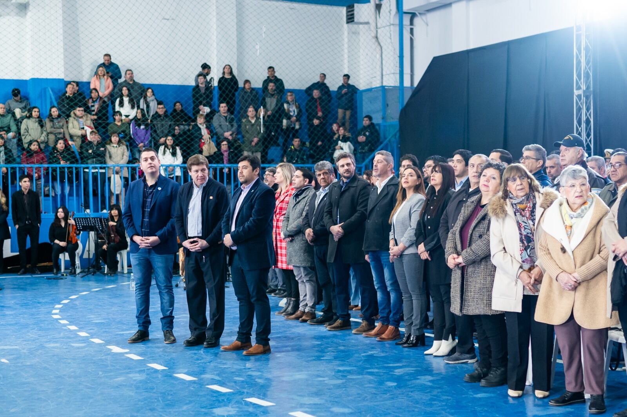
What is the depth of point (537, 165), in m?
5.94
